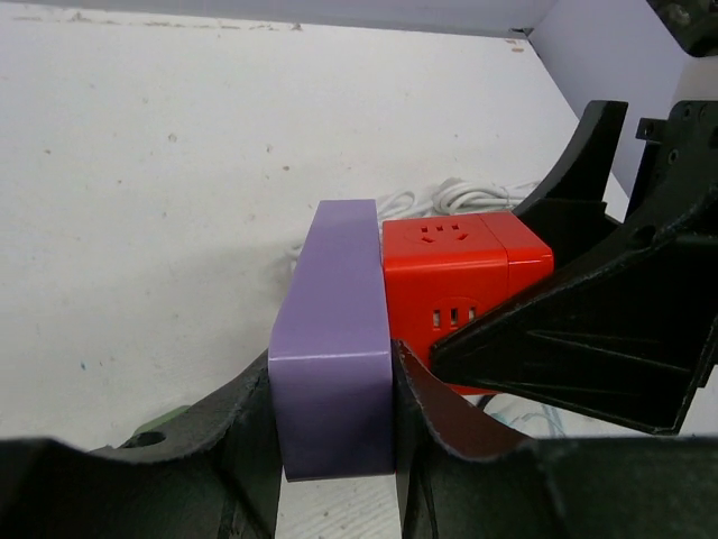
Q1. between pixel (454, 307) and the purple plastic socket strip located at (332, 337) which is further from camera
A) the purple plastic socket strip located at (332, 337) B) pixel (454, 307)
A1. B

Q2. between pixel (659, 477) and pixel (63, 308) which is further from camera
A) pixel (63, 308) B) pixel (659, 477)
A2. A

Q3. between pixel (180, 381) and pixel (251, 281) which is further from camera
A) pixel (180, 381) B) pixel (251, 281)
A3. B

Q4. between pixel (25, 74) and pixel (86, 392) which is further from camera
A) pixel (86, 392) B) pixel (25, 74)
A4. B

Q5. In three-dimensional space, how far apart are the purple plastic socket strip located at (332, 337) and pixel (659, 477)?
A) 3 inches B) 6 inches C) 9 inches D) 2 inches
A5. A

